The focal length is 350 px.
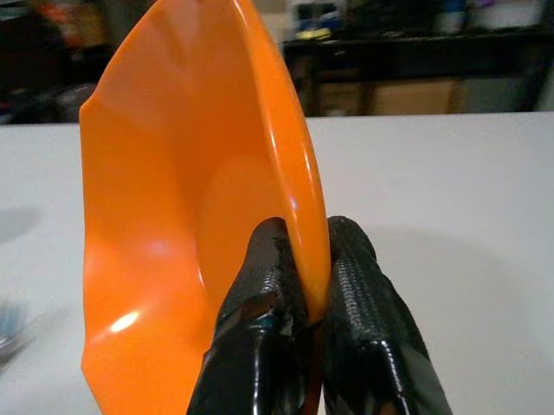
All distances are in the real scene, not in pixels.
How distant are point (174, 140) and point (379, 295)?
0.149 metres

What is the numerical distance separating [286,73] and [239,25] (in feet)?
0.059

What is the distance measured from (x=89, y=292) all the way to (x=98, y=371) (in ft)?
0.141

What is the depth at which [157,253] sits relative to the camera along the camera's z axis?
8.11 inches

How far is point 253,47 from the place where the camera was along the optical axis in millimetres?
78

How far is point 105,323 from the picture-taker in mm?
201

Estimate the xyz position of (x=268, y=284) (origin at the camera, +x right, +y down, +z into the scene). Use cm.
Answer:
(-0.1, 1.4, 6.2)

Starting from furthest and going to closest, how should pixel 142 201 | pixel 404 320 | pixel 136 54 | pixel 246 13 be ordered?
1. pixel 142 201
2. pixel 136 54
3. pixel 246 13
4. pixel 404 320

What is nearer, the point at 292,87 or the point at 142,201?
the point at 292,87

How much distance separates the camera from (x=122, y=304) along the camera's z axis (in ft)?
0.665

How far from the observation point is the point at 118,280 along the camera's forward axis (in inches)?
8.06

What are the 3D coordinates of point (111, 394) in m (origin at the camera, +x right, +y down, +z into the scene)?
(-0.084, 0.097, 0.178)

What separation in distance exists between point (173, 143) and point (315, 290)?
140mm

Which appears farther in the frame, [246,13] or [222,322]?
[246,13]

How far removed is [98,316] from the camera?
201mm

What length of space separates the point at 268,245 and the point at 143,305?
6.26 inches

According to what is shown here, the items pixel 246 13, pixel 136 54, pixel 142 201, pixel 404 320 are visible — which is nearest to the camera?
pixel 404 320

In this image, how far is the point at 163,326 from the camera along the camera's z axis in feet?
0.637

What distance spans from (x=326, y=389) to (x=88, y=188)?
0.618ft

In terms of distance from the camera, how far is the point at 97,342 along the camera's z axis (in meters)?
0.198

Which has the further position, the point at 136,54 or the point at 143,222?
the point at 143,222

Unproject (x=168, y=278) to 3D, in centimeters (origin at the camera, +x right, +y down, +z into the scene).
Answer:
(-6.3, 4.3, 20.3)

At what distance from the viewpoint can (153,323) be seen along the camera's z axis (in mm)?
196
